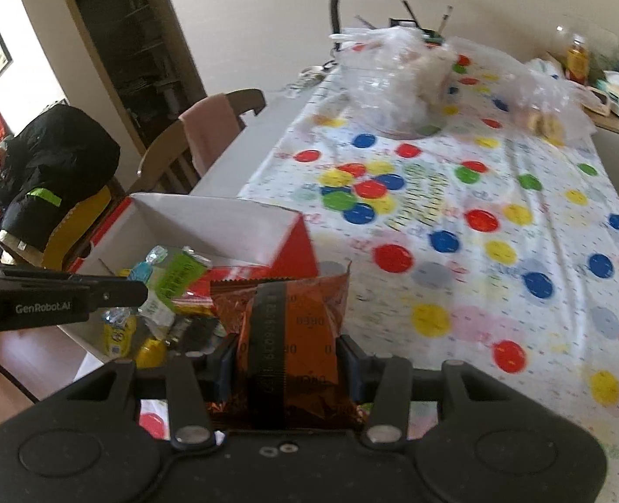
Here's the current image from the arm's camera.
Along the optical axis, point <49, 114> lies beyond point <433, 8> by 578 mm.
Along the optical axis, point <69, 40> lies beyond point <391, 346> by 905 mm.
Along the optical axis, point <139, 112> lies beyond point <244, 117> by 1797 mm.
